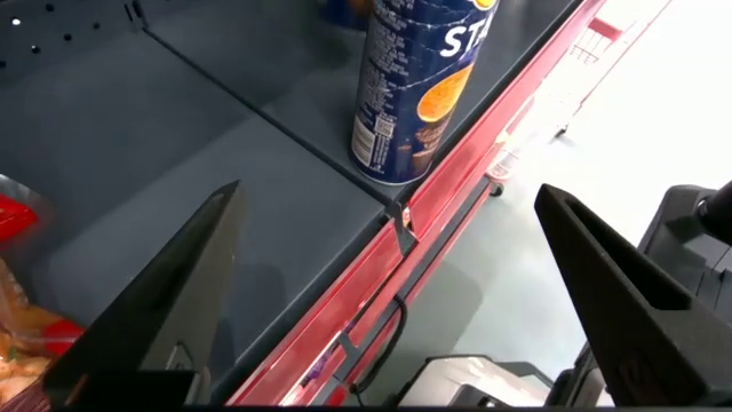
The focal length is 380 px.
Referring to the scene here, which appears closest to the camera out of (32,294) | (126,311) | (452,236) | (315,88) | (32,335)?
(126,311)

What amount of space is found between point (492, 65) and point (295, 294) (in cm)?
30.9

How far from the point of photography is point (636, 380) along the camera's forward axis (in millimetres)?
84

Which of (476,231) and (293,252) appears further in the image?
(476,231)

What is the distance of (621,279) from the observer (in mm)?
89

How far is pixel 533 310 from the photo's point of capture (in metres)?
1.260

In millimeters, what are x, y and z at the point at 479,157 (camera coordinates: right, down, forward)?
(113, -58, 372)

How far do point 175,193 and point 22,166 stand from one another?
10.5 centimetres

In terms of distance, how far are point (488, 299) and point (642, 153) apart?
110.9 centimetres

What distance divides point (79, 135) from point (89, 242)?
0.094 meters

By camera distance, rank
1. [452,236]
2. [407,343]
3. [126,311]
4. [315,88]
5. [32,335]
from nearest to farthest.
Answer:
[126,311] < [32,335] < [315,88] < [407,343] < [452,236]

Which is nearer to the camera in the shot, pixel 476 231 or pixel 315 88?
pixel 315 88

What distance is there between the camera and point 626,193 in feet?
5.216

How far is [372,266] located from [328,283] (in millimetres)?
39

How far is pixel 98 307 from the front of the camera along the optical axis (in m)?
0.220

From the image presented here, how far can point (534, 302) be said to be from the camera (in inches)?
50.33

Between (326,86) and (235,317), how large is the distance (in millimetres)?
217

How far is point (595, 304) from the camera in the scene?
0.098 m

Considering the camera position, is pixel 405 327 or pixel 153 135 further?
pixel 405 327

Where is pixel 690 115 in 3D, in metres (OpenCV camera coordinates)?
(1.543, -0.484, 1.792)

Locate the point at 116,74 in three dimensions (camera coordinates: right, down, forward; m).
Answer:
(-0.208, -0.119, 0.316)

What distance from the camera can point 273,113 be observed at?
31.6 cm

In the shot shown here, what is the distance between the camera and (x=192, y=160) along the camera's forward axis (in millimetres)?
282
